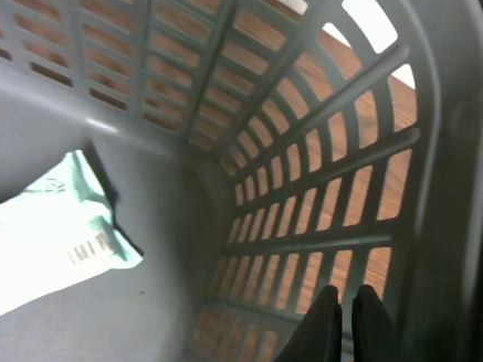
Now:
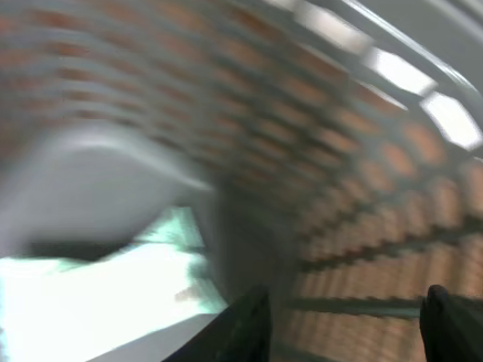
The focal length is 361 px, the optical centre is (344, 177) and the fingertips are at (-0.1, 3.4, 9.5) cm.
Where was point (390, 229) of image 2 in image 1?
[312, 156]
